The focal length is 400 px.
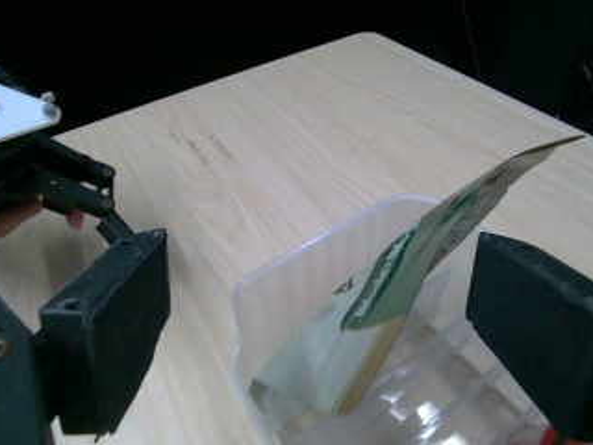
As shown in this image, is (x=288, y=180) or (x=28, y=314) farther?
(x=288, y=180)

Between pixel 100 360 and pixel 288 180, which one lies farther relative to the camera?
pixel 288 180

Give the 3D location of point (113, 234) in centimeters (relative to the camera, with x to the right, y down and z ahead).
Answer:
(-11.9, 0.8, 25.7)

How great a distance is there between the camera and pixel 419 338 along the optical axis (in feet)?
0.874

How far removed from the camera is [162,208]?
366mm

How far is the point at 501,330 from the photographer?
0.279 feet

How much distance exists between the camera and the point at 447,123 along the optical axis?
0.437 m

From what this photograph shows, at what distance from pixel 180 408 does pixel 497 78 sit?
55.09 inches

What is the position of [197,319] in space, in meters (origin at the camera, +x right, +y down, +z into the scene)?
(-0.071, 0.070, 0.285)

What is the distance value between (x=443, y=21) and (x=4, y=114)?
1.430m

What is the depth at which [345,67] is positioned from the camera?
0.535 meters

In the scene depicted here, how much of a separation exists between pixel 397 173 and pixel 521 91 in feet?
3.676

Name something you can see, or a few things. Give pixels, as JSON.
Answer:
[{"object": "clear plastic bin", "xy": [304, 279]}, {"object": "green packet", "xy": [404, 266]}]

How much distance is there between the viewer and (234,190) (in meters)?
0.379

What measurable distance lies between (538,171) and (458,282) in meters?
0.207

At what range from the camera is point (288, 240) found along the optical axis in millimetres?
333

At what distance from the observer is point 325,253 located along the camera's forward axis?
22.7cm

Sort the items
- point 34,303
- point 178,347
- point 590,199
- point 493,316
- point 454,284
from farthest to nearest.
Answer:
1. point 590,199
2. point 34,303
3. point 178,347
4. point 454,284
5. point 493,316
